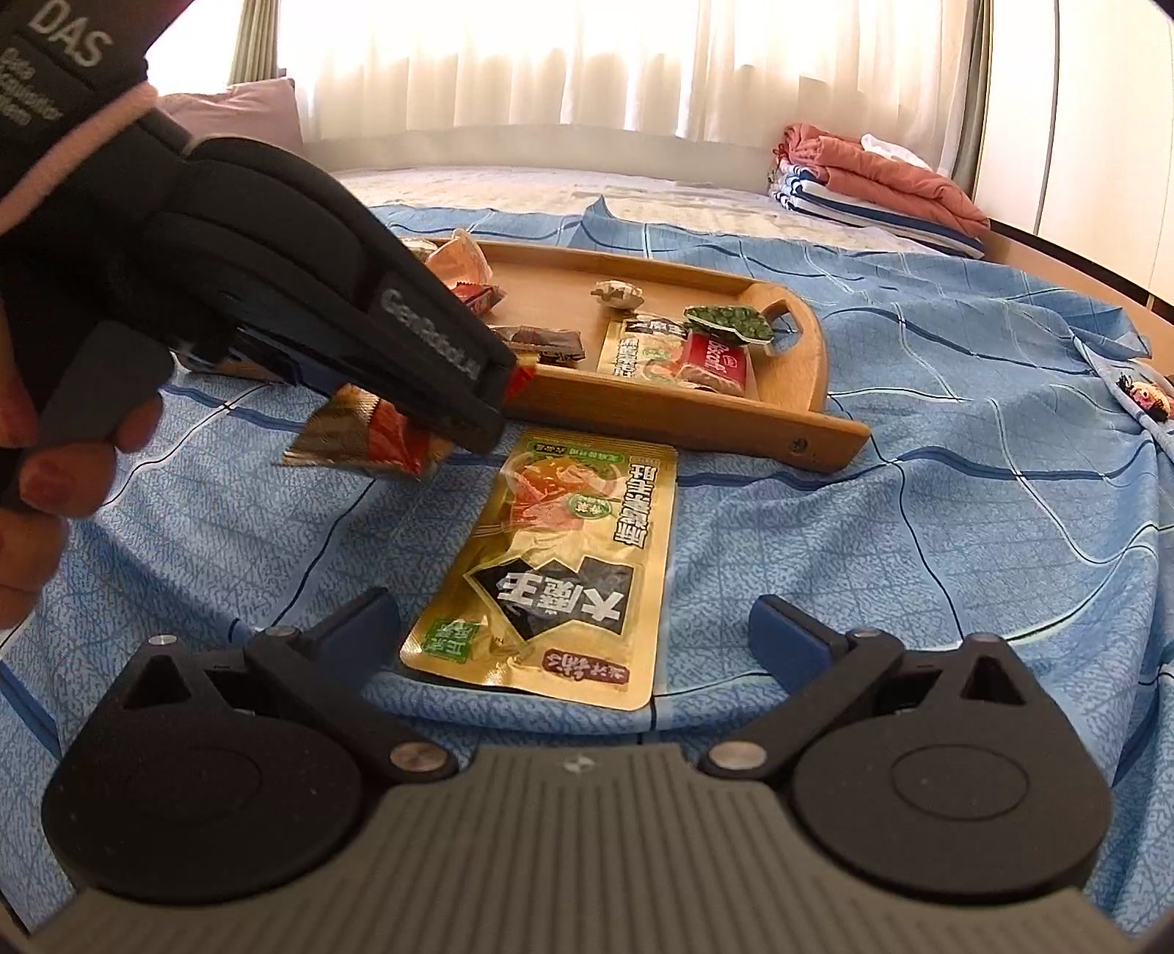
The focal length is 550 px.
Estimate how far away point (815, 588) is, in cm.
16.5
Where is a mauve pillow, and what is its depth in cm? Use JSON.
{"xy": [254, 111], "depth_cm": 117.0}
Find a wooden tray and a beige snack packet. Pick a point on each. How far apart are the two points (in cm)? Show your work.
Wooden tray: pixel (548, 286), depth: about 39.4 cm
Beige snack packet: pixel (548, 601), depth: about 15.2 cm
Gap in the image plane: about 17.4 cm
Depth gap = 39.4 - 15.2 = 24.2 cm
Straight-line distance = sqrt(gap in the image plane^2 + depth gap^2) = sqrt(17.4^2 + 24.2^2) = 29.8 cm
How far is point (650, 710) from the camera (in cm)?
12.3
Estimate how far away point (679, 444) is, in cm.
23.2
